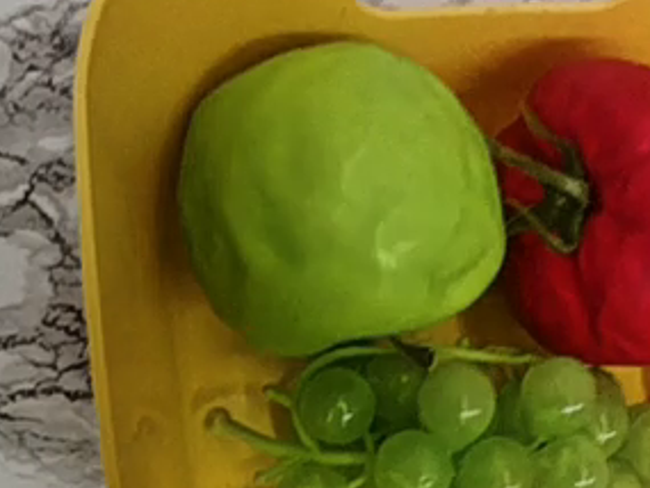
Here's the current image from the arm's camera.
Input: What depth does the camera see the green pepper at (338, 194) at? In cm, please. Round it. Leave out the unit.
Output: 15
Input: How far off is point (286, 21) from whoever took this picture? In cm, please. Round it. Leave out the unit.
Output: 17
Input: Give me the range from the camera to point (174, 297). In cm, please. Round it. Leave out the unit.
Output: 20
